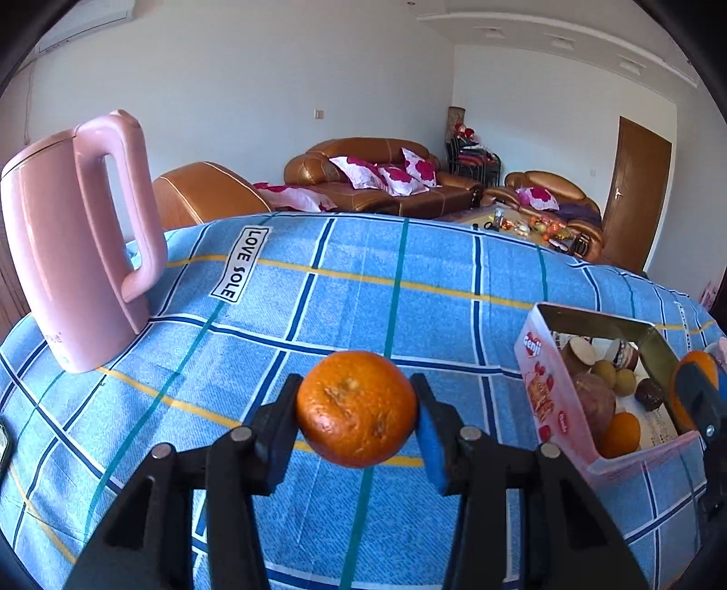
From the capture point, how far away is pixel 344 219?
0.289 meters

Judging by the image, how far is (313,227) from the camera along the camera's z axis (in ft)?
0.929

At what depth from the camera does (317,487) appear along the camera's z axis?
0.419ft

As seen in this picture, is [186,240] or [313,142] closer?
[186,240]

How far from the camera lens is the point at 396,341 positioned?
0.734ft

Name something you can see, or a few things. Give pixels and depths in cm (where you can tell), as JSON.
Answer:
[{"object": "blue checked tablecloth", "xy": [345, 295], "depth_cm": 25.0}, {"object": "box", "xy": [545, 399], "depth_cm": 14.7}, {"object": "pink kettle", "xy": [72, 240]}, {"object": "rough-skinned mandarin", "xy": [356, 408], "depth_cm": 8.8}]

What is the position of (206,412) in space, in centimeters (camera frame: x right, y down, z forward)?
(-9.9, 6.8, 15.7)

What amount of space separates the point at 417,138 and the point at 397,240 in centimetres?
373.2

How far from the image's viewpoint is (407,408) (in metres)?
0.093

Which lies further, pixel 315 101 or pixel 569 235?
pixel 315 101

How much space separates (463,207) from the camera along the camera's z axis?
275.5 cm

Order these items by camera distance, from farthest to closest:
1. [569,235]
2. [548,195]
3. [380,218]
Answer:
[548,195] > [569,235] > [380,218]

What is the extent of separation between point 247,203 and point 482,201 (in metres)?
2.901

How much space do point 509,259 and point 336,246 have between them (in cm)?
18.0

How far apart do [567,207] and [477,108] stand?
2.070 m

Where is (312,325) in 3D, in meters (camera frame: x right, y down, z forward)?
(-0.036, 0.013, 0.234)

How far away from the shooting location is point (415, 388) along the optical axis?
0.338 ft

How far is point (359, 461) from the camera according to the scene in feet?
0.284
